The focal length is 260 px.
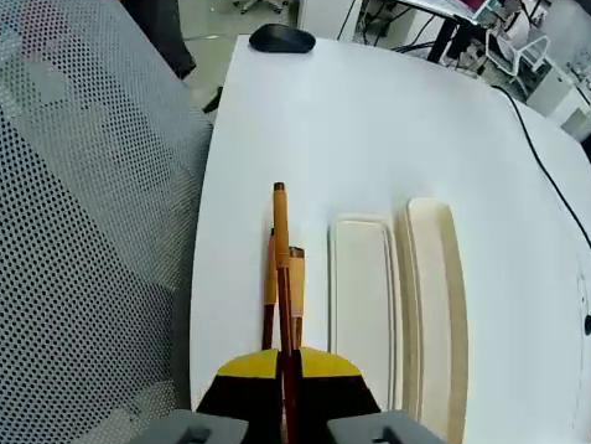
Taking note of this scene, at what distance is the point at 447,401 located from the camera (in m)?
0.161

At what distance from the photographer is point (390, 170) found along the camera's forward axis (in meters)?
0.261

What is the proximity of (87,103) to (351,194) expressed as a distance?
0.751 ft

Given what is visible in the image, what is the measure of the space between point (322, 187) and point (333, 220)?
0.034m

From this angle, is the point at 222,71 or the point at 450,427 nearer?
the point at 450,427

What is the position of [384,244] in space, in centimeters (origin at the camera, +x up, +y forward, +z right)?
(-2.0, 22.3, 7.9)

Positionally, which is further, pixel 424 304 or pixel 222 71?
pixel 222 71

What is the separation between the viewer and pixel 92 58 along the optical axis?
0.109 meters

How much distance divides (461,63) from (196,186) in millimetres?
2782

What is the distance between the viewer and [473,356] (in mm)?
186

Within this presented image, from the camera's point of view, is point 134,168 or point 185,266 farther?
point 185,266

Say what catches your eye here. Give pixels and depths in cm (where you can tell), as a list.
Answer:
- cutlery case (364,304): 19.9 cm
- wooden utensil (280,242)

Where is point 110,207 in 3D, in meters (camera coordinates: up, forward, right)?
(0.011, 0.140, -0.119)

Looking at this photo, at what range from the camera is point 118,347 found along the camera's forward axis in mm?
129

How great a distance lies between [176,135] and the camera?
0.212 meters

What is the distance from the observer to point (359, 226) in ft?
0.748

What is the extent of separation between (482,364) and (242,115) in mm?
368

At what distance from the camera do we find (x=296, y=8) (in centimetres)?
219.2
